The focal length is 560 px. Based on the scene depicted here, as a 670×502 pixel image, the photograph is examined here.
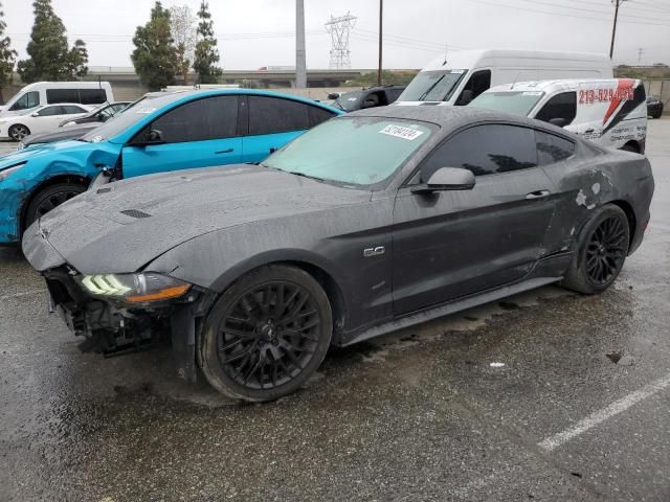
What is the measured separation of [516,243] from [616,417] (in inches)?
51.6

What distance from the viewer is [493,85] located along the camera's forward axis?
11.9 m

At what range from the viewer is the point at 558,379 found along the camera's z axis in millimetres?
3176

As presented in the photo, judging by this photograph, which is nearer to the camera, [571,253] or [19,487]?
[19,487]

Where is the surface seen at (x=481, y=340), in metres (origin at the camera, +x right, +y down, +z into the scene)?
(0.95, 0.59, 3.68)

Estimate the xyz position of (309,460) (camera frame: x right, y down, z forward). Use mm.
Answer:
(-112, 917, 2457)

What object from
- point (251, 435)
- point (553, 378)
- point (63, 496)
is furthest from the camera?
point (553, 378)

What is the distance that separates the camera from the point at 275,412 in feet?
9.27

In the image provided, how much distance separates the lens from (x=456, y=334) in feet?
12.4

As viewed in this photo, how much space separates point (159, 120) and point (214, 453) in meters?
4.00

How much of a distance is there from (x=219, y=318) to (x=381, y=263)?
37.8 inches

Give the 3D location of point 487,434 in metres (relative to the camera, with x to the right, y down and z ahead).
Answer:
(0.72, 0.86, 2.64)

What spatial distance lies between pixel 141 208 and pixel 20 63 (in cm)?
4952

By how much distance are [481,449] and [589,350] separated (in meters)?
1.40

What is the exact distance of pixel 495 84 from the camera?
11906 millimetres

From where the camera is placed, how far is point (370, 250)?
305 centimetres

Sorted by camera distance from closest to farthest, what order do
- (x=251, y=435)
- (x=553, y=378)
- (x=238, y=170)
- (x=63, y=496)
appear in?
(x=63, y=496) < (x=251, y=435) < (x=553, y=378) < (x=238, y=170)

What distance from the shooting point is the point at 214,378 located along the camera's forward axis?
274cm

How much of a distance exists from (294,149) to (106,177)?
2240 millimetres

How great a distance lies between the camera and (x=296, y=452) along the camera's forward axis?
8.25ft

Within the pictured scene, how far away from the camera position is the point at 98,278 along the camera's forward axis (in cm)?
255

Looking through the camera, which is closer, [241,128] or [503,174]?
[503,174]

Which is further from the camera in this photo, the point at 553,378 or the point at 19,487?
the point at 553,378
